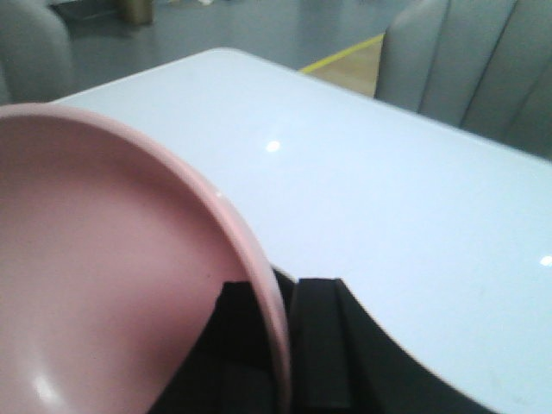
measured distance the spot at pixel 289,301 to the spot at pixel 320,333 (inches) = 8.1
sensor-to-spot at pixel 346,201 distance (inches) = 20.1
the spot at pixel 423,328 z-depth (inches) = 15.0
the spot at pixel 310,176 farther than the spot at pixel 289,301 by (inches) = 9.9
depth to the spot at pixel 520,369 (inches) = 14.0
